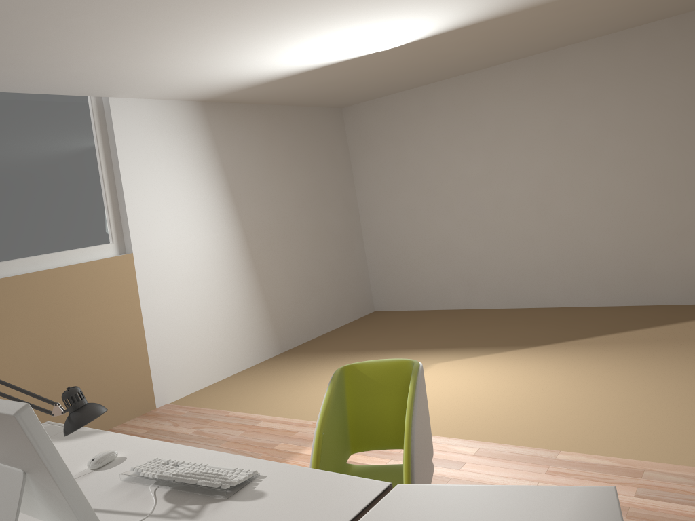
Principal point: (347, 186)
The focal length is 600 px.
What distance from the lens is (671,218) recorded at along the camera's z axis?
555 cm

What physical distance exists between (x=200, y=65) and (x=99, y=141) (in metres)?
1.21

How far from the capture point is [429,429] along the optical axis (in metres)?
2.19

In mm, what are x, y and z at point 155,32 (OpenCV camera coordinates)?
(-1145, -919, 3555)

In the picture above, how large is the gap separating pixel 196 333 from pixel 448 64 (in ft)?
11.6

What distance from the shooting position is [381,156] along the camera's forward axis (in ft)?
24.2

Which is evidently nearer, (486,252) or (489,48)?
(489,48)

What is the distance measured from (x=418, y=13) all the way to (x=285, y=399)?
306 cm

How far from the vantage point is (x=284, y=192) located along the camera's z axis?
21.6ft

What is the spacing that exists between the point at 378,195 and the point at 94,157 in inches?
139

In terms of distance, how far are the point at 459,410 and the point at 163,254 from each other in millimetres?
2832

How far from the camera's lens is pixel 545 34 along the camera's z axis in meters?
5.30

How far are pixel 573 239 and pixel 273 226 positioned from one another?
10.2ft

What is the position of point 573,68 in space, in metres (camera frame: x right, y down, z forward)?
(2.26, -1.18, 5.96)

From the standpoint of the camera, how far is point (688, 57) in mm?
5371

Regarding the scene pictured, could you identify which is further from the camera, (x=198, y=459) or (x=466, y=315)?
(x=466, y=315)

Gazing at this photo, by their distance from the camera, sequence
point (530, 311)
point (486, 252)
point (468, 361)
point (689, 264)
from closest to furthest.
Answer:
point (468, 361) < point (689, 264) < point (530, 311) < point (486, 252)

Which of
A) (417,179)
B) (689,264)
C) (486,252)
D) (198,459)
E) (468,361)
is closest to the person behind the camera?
(198,459)

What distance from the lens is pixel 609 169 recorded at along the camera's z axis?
19.1 ft

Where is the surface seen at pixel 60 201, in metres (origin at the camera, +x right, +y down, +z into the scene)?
(-2.24, 0.12, 4.67)

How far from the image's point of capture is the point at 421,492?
1.52 m

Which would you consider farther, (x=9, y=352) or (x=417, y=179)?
(x=417, y=179)

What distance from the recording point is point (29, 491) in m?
1.48
